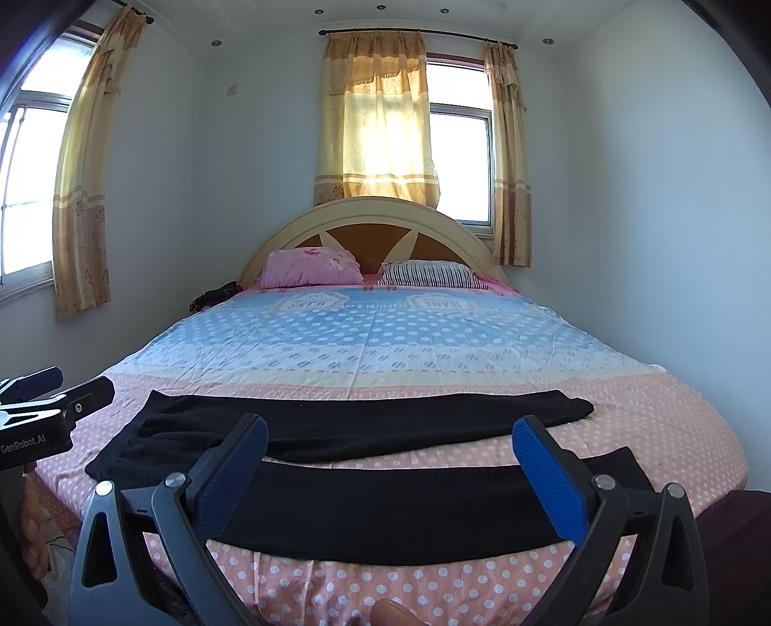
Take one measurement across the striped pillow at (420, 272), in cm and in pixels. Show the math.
Actual span ≈ 54.9 cm
Opposite edges: (383, 271), (474, 275)
Span in the image = √((474 - 383)² + (275 - 271)²) = 91 px
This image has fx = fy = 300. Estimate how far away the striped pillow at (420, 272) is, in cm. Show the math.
Depth = focal length × actual span / span in the image = 300 × 54.9 / 91 = 181.0 cm
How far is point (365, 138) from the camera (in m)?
1.772
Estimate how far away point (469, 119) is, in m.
1.809
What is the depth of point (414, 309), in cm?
117.6
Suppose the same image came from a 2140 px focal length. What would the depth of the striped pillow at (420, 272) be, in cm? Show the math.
Depth = focal length × actual span / span in the image = 2140 × 54.9 / 91 = 1291.1 cm
